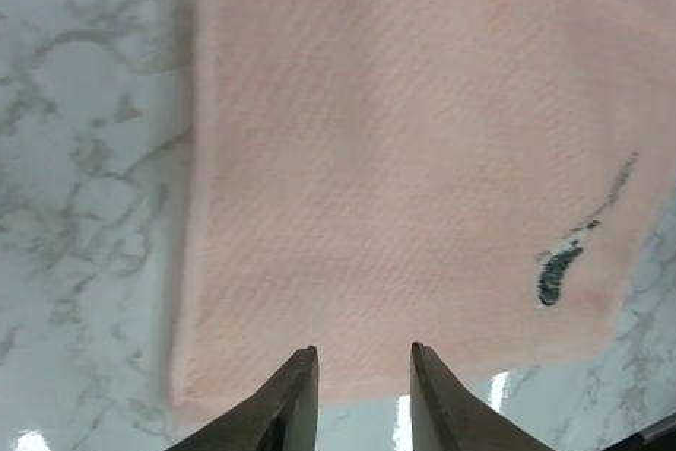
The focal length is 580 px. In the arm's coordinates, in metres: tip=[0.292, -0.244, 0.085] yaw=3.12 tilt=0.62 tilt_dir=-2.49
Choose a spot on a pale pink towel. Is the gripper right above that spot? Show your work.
Pale pink towel: pixel (438, 114)
Going straight down, the gripper lands at: (262, 253)
Offset right in the picture ≈ 0.072 m
Offset up in the picture ≈ 0.042 m
Picture right, in the arm's axes = (cos(yaw), sin(yaw)) = (cos(3.12), sin(3.12)) = (-1.000, 0.022)
Picture up, in the arm's axes = (-sin(yaw), cos(yaw)) = (-0.022, -1.000)
Move = offset right * picture right + offset up * picture up = 0.072 * (-1.000, 0.022) + 0.042 * (-0.022, -1.000) = (-0.073, -0.040) m
New position = tip + move = (0.292, -0.244) + (-0.073, -0.040) = (0.219, -0.284) m
Length of the move = sqrt((-0.073)^2 + (-0.040)^2) = 0.083 m
Lined up (within 0.02 m)? 0.083 >= 0.02, so no
